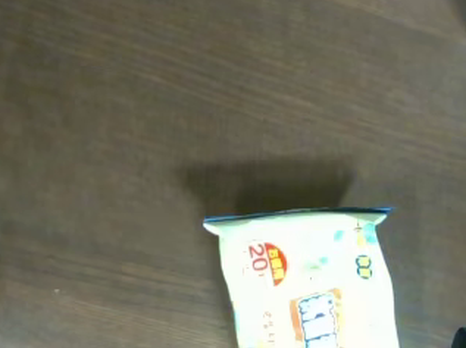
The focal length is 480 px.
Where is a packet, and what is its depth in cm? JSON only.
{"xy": [306, 272], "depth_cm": 34.2}
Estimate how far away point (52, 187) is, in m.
0.365
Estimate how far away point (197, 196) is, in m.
0.375
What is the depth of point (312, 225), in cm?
34.1
